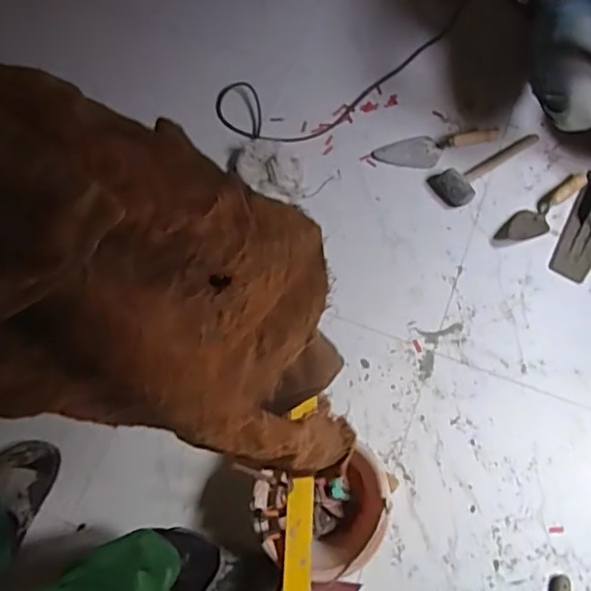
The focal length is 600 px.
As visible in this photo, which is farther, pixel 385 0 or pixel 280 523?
pixel 385 0

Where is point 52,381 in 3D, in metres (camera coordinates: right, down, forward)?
(-0.131, 0.046, 0.356)

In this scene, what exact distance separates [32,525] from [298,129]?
3.502 ft

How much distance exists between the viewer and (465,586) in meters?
1.27

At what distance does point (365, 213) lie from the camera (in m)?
1.49

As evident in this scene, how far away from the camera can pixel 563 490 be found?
129.1cm

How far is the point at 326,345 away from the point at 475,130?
1.07 meters

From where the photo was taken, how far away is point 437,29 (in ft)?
5.79

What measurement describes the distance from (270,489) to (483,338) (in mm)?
593

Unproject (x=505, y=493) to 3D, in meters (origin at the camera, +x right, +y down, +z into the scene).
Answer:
(0.463, 0.431, 1.306)

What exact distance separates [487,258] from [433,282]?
0.15 metres

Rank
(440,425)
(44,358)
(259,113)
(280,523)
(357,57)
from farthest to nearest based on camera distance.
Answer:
(357,57) > (259,113) > (440,425) > (280,523) > (44,358)

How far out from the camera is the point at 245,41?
1952 mm

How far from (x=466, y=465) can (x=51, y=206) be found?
1244 millimetres

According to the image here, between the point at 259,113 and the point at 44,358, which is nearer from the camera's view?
the point at 44,358

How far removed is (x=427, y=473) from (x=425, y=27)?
129.3cm

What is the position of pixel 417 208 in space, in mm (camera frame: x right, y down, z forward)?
(311, -222, 1488)

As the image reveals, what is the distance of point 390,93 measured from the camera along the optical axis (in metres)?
1.59

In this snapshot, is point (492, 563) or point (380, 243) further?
point (380, 243)

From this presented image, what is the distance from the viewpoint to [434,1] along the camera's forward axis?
1780 millimetres

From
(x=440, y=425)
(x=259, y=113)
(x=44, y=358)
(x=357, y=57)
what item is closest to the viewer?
(x=44, y=358)

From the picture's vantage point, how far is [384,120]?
5.129 feet

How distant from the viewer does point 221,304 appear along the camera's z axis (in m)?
0.43
